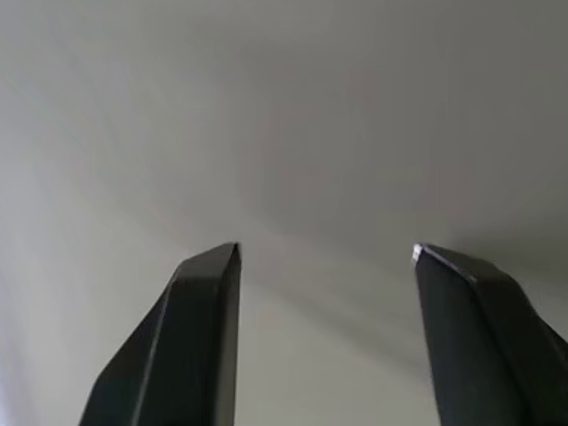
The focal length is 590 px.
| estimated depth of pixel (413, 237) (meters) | 0.097 |
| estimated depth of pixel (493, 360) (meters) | 0.069 |
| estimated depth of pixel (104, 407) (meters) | 0.066 |
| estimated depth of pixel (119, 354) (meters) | 0.071 |
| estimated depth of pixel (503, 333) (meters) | 0.070 |
